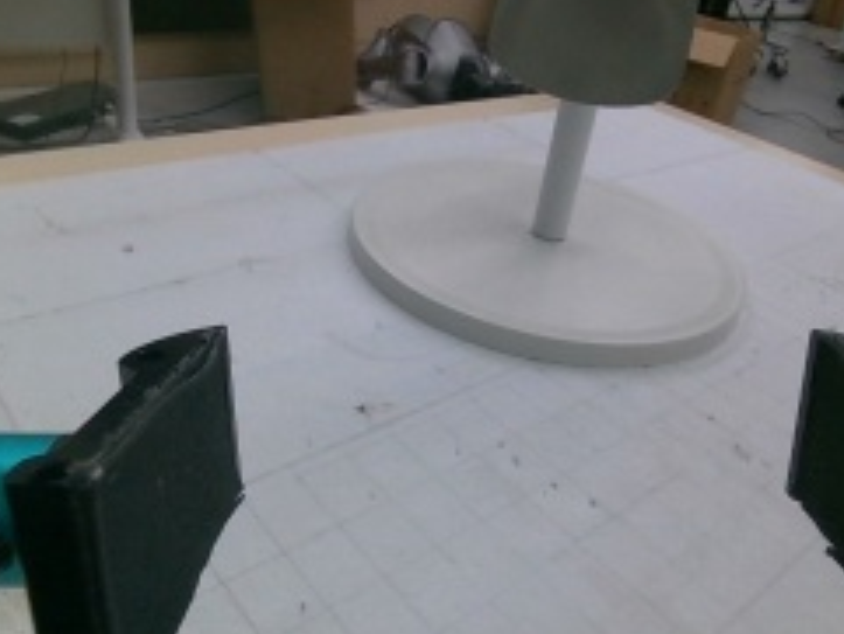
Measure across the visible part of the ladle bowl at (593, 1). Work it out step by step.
Actual size: about 8.6 cm
Opposite edges: (495, 10), (695, 10)
Size in pixels = 695 - 495 = 200 px
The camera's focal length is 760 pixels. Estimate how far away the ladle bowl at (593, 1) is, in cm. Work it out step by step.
Depth = focal length * actual size / size in pixels = 760 * 8.6 / 200 = 32.7 cm
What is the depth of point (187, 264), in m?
0.359
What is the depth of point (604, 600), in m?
0.226
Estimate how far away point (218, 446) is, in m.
0.096
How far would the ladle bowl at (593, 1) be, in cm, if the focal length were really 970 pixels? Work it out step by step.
Depth = focal length * actual size / size in pixels = 970 * 8.6 / 200 = 41.7 cm
